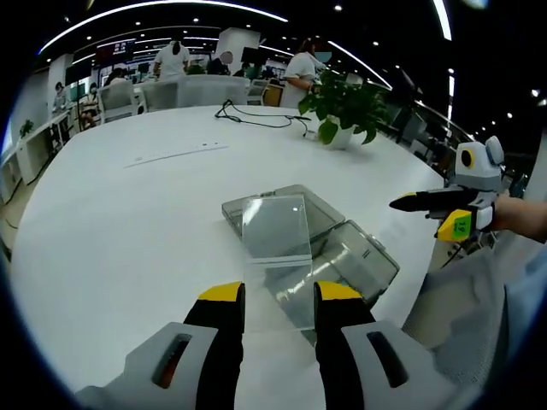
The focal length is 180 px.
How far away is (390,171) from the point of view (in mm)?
665

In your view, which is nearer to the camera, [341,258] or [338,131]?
[341,258]

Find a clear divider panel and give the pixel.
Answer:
(275,243)

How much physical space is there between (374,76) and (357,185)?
226.58 inches

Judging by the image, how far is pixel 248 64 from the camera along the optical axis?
9.103ft

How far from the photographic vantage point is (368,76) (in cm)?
394.2

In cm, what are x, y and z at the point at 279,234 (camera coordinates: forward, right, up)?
(13.9, 0.1, -2.4)

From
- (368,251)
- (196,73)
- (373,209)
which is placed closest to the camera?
(368,251)

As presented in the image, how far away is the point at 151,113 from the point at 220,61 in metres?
3.188

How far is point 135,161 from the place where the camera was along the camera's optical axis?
0.342 meters

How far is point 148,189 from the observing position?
283 millimetres

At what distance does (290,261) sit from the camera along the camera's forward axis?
0.125 metres

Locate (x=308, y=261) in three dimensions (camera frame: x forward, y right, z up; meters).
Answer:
(0.125, 0.022, -0.042)

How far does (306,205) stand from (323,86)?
528 mm

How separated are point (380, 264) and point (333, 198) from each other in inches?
7.62

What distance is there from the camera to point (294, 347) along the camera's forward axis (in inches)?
5.94

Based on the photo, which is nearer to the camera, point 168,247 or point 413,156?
point 168,247

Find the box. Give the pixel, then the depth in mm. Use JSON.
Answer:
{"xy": [363, 257], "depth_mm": 252}

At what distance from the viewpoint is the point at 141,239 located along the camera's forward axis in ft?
0.668
